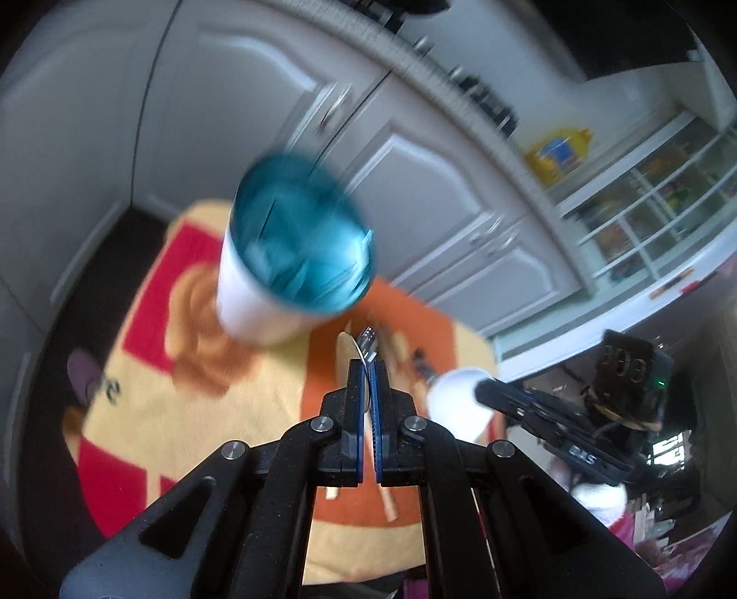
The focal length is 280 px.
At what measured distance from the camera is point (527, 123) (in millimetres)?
819

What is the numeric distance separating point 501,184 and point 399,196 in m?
0.232

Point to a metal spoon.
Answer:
(363, 357)

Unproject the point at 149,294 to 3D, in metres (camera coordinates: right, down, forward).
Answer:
(-0.200, -0.007, 0.209)

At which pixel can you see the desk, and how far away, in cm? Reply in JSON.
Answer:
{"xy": [194, 406], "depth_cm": 19.7}

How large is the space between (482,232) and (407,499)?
1.990ft

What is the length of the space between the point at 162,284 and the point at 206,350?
0.260 feet

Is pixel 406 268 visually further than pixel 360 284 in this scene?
Yes

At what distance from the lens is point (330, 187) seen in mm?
231

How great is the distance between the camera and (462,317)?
3.195 ft

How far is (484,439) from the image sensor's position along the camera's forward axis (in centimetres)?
40.2

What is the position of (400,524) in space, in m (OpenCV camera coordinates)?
(0.041, 0.257, 0.252)

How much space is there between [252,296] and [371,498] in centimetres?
24.2

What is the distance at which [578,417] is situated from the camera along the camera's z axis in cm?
18.4

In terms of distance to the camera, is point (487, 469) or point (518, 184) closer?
point (487, 469)

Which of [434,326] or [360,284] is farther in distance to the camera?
[434,326]

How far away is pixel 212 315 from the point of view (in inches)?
9.60

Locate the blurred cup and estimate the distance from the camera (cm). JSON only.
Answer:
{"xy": [295, 272], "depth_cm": 24.3}

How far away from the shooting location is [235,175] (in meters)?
0.562

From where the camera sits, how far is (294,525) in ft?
0.147
